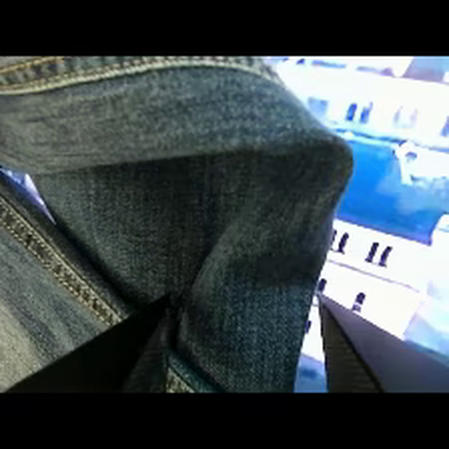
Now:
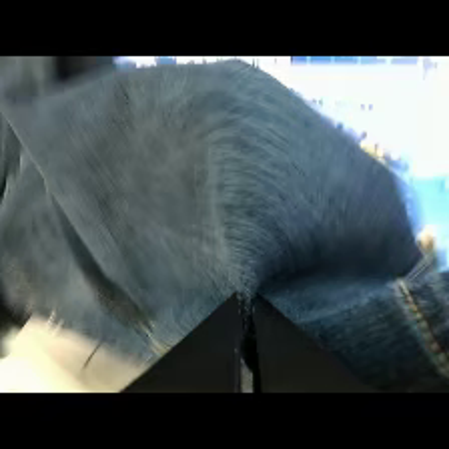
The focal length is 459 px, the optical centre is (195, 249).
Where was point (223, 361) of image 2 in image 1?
on the gripper
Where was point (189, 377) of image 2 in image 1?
on the gripper
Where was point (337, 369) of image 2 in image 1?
on the gripper
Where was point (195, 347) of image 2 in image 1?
on the gripper
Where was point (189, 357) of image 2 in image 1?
on the gripper
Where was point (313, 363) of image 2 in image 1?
on the gripper
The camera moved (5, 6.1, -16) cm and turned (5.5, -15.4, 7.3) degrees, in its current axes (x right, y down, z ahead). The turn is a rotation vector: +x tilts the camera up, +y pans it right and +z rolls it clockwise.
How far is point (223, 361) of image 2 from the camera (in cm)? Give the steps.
Same point in image 1: it moves with the camera, so can't triangulate
Depth by eye ≈ 11.1 cm
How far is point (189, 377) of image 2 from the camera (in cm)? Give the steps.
Same point in image 1: it moves with the camera, so can't triangulate
Depth by eye ≈ 10.4 cm
